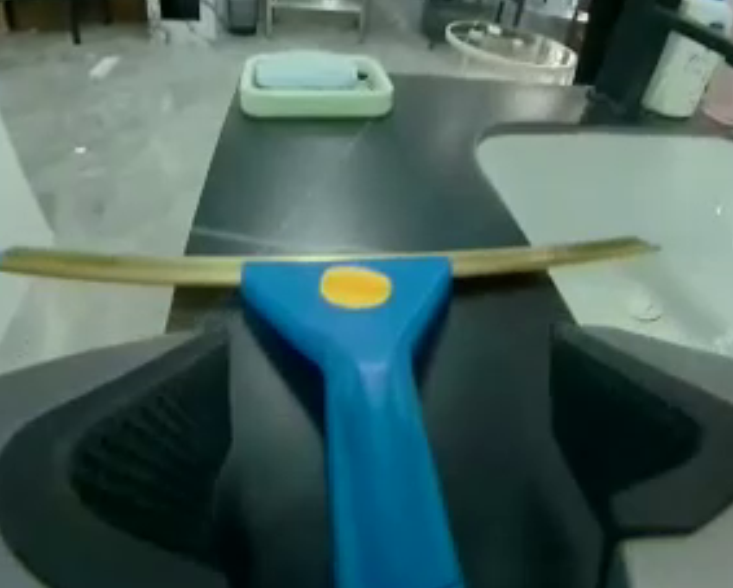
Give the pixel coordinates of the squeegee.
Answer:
(358, 508)

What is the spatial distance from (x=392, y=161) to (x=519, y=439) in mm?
197

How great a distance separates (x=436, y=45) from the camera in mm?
2692

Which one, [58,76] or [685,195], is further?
[58,76]

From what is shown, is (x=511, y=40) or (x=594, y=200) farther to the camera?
(x=511, y=40)

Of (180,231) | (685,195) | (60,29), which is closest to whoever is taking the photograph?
(685,195)

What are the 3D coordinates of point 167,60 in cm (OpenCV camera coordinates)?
(-135.8, -140.9, 212.5)

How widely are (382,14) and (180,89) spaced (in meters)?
2.00

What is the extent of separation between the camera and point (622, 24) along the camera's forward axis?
0.30 m

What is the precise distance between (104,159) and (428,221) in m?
1.81

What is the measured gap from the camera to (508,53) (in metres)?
1.53

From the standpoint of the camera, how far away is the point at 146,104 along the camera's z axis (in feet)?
5.89

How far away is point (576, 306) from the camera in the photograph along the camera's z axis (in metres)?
0.21

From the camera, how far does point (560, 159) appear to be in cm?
30.2

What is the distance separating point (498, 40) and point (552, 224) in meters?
1.78

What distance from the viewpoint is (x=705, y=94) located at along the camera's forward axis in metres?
0.39

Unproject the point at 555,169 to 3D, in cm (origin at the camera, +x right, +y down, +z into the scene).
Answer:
(15.6, -9.4, 29.1)

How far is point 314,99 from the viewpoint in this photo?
295 mm
